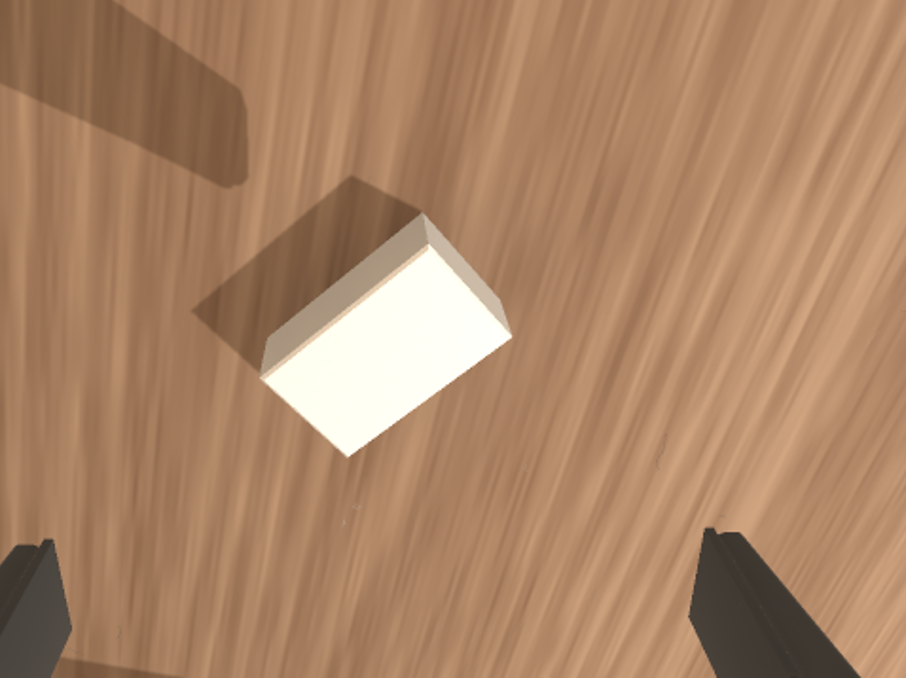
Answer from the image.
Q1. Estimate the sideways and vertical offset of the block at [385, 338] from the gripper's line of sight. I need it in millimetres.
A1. 1 mm to the right and 7 mm up.

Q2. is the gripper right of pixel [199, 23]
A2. Yep.

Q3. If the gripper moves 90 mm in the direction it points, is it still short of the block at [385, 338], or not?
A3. Nope.

